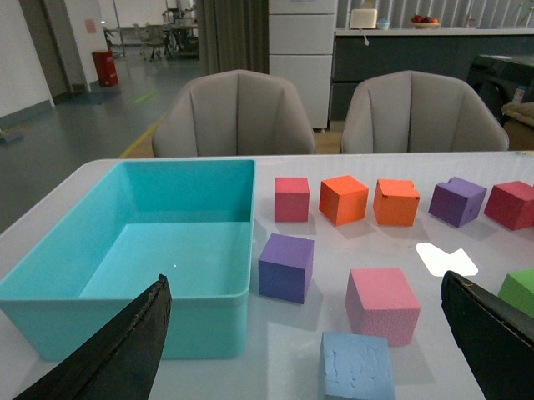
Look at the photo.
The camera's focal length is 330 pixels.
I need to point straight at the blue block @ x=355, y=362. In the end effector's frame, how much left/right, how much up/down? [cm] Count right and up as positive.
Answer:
(6.7, -18.9)
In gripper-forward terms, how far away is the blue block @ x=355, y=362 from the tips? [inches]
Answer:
3.9
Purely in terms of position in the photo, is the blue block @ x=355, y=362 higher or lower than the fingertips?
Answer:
lower
